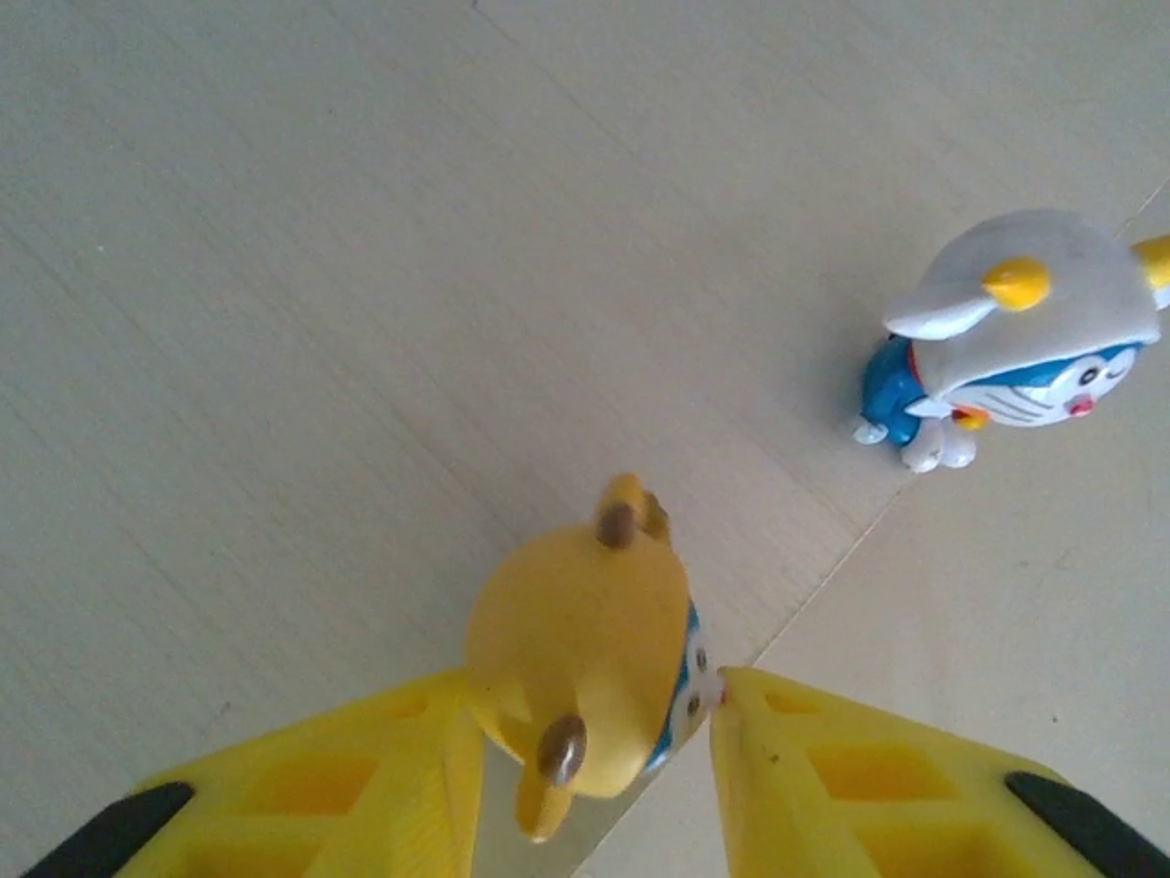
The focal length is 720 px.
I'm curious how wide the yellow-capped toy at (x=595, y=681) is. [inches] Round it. 1
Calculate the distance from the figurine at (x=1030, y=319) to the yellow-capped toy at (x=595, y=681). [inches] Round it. 3
